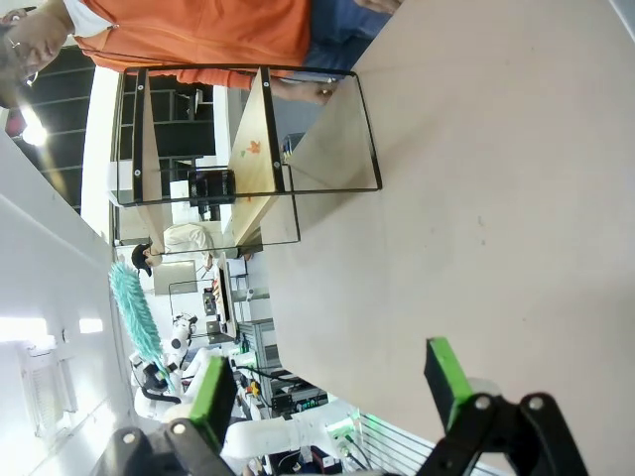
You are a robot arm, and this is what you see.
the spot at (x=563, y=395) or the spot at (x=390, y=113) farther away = the spot at (x=390, y=113)
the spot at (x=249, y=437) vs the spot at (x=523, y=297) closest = the spot at (x=523, y=297)
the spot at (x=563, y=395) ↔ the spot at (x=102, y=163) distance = 6.10 m
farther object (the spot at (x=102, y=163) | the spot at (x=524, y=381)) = the spot at (x=102, y=163)
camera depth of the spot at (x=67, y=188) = 4.53 m
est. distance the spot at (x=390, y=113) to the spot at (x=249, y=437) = 0.87 m
